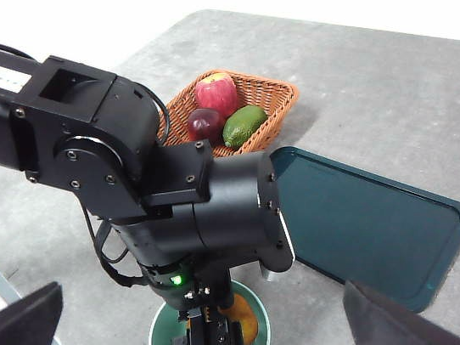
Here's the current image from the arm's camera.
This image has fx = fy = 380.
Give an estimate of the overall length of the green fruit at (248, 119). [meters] 0.072 m
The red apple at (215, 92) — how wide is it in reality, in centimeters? 6.6 cm
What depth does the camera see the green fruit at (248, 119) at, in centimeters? 56.2 cm
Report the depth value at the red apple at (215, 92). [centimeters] 60.7 cm
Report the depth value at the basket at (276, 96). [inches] 23.8 in
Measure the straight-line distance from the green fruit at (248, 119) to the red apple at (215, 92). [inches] 3.3 in
